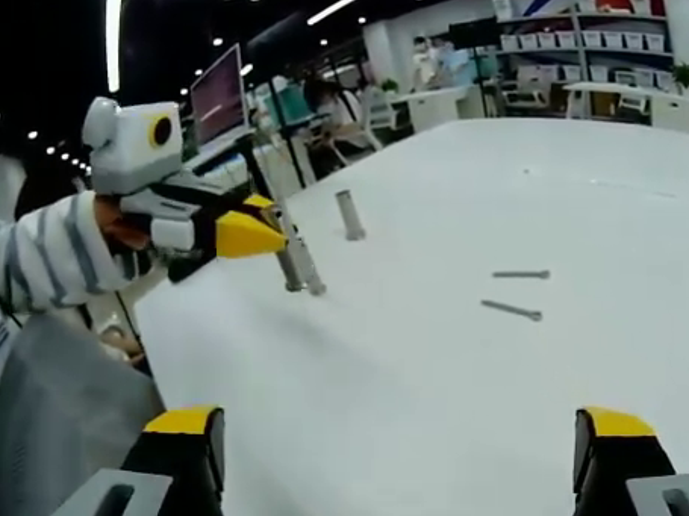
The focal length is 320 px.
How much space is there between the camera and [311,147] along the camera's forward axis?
2456mm

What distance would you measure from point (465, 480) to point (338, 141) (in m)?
2.496

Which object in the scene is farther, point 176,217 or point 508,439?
point 176,217

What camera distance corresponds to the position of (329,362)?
24.8 centimetres

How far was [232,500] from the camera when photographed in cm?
15.9

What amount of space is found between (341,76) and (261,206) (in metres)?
6.039

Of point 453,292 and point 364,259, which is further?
point 364,259

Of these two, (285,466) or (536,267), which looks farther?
(536,267)

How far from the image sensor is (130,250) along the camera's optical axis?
0.799 ft

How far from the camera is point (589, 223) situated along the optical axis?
11.32 inches

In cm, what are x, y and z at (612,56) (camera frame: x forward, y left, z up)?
(262.1, -359.0, 296.6)

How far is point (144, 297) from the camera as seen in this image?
1.719 feet

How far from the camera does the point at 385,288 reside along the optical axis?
0.311m

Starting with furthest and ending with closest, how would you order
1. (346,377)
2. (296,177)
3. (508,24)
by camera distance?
(508,24) → (296,177) → (346,377)

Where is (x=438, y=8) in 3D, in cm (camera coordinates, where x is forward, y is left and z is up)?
(421.7, -144.7, 445.2)

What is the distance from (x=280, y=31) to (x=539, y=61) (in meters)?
4.177

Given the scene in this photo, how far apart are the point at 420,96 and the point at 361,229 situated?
3.304 metres

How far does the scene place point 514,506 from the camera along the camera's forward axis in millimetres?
108

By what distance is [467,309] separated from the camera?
247 mm

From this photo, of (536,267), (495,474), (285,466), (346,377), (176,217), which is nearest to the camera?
(495,474)

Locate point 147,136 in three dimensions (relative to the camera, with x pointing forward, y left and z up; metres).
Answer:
(0.193, 0.149, 0.089)

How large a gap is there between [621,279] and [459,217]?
22.3cm

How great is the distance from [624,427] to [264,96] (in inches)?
94.75
